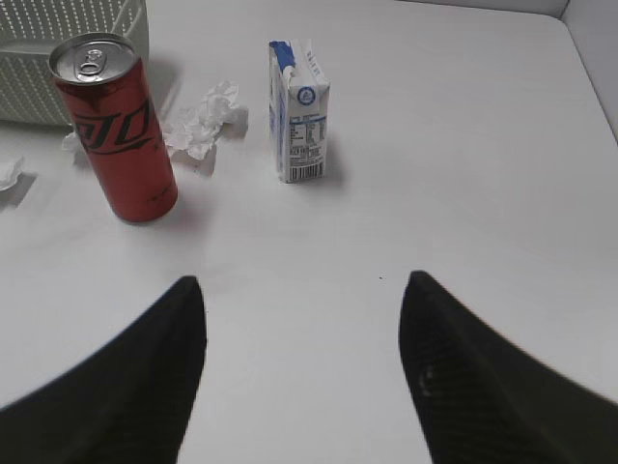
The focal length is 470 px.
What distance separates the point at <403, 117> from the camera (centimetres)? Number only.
48.8
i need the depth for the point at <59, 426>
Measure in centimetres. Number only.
6.2
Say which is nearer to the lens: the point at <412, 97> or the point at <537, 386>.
point at <537, 386>
